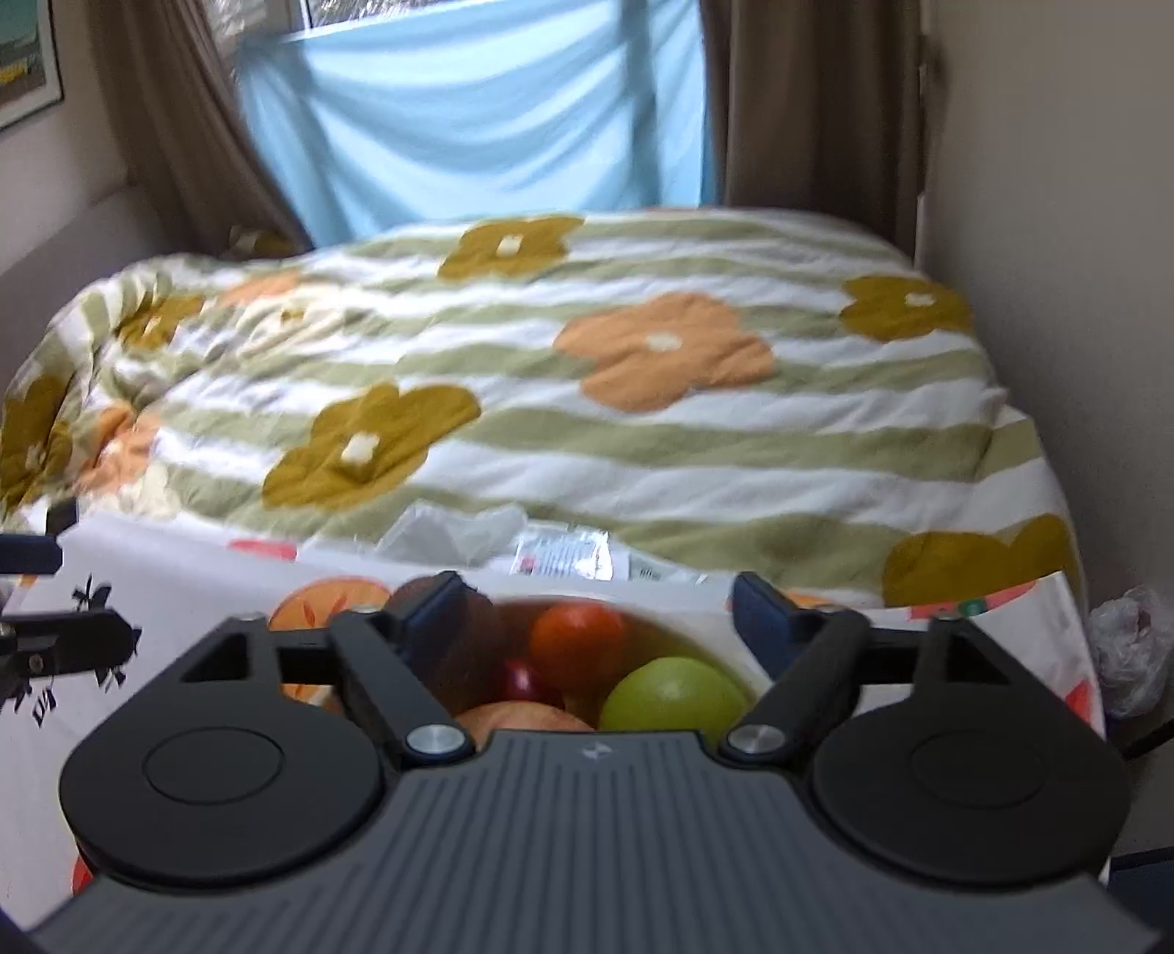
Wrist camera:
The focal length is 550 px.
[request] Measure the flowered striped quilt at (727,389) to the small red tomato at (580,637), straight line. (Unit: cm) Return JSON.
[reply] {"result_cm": 51.3}
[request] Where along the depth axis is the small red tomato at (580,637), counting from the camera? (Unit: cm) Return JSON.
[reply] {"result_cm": 18.5}
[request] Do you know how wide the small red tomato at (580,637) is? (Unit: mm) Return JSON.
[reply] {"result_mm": 35}
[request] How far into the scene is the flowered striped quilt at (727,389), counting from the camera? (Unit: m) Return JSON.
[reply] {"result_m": 0.648}
